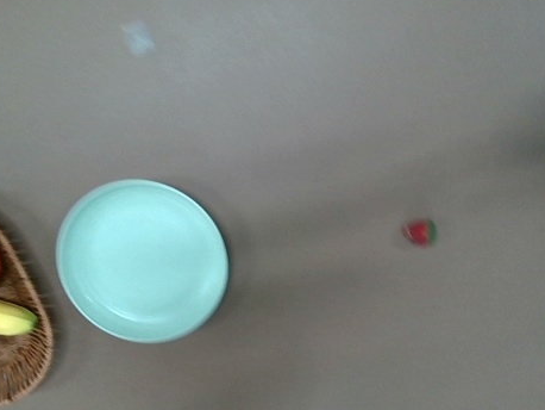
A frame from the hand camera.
To push the brown wicker basket at (8, 367) off the nearer of the photo's left and right edges, which side of it do I poke, right or left?
Right
Of the left or right border of the picture, which does the brown wicker basket at (8, 367) sit away from?
Right
